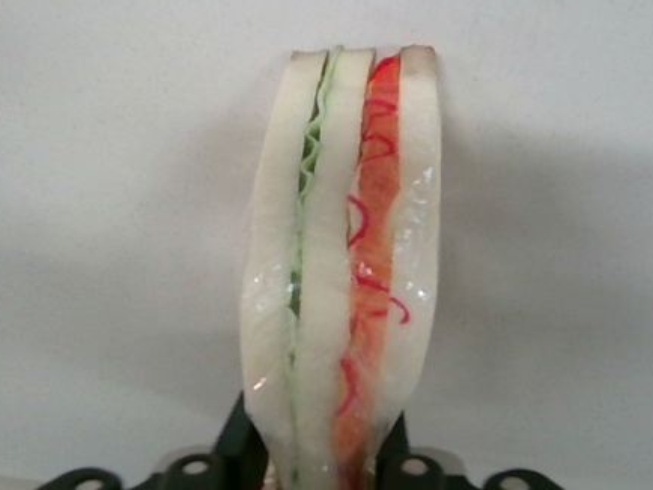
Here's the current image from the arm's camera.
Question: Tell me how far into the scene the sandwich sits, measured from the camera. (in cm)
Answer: 13.5

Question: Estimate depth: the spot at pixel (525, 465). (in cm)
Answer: 23.1

